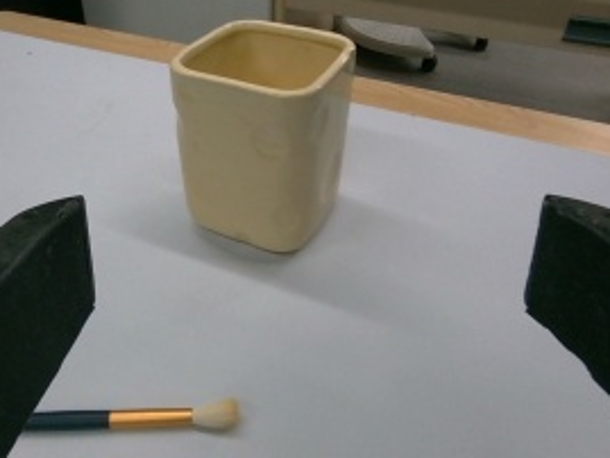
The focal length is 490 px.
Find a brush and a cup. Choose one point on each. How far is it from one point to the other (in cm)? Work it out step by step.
Brush: at (134, 416), depth ≈ 20.6 cm
Cup: at (264, 137), depth ≈ 23.4 cm
Offset across the image ≈ 13.2 cm
Depth offset = 23.4 - 20.6 = 2.8 cm
Straight-line distance = √(offset across the image² + depth offset²) = √(13.2² + 2.8²) = 13.5 cm
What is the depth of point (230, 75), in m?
0.300
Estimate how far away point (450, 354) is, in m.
0.235
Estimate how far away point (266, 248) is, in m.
0.281
